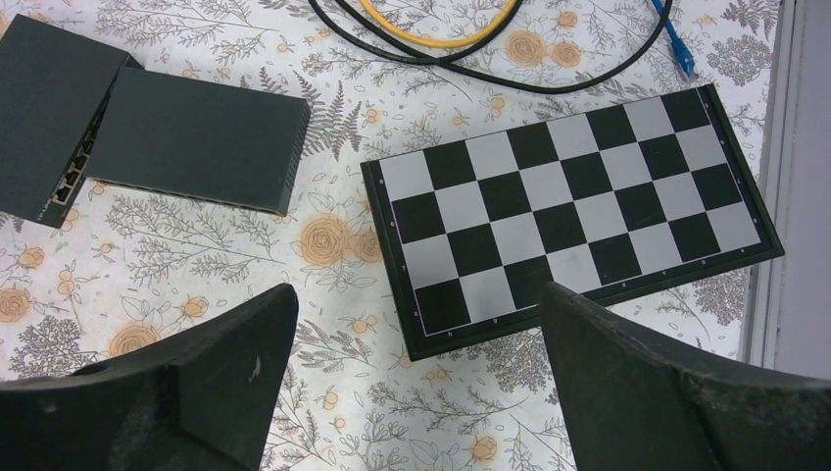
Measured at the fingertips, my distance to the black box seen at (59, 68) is 39.5 cm.
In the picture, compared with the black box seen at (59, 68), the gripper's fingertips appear lower.
